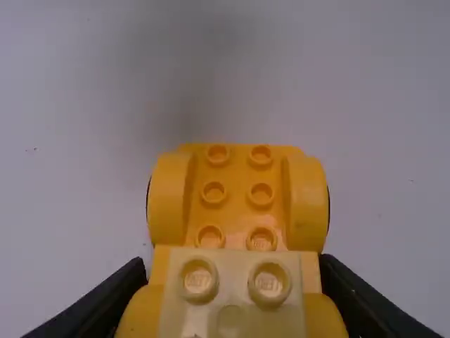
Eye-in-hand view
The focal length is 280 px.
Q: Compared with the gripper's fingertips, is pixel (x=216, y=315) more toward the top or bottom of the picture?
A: bottom
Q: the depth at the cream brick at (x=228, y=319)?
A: 6.4 cm
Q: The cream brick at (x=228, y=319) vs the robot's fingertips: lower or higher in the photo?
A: lower
